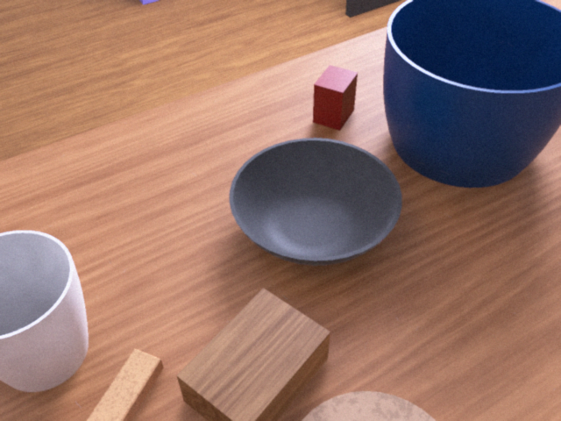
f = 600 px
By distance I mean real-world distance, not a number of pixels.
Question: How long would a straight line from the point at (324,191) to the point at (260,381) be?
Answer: 7.6 inches.

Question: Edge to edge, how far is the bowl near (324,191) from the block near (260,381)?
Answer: 1.1 inches.

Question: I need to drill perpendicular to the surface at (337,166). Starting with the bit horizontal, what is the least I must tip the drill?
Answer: 41°.

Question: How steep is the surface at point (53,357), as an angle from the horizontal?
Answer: 82°.

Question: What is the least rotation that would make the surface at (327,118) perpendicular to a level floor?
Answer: 0°.

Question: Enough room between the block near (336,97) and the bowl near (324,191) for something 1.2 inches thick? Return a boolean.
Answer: True

